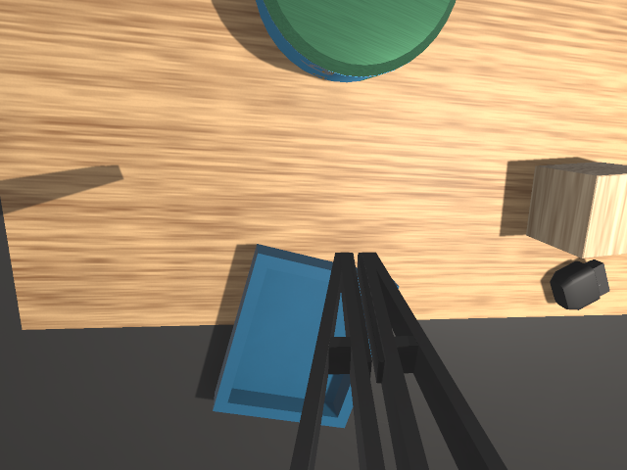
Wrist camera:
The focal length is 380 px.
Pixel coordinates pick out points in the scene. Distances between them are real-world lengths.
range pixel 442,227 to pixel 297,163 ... 4 inches.
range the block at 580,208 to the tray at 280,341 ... 7 inches.
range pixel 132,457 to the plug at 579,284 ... 12 inches.
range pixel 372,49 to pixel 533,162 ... 5 inches.
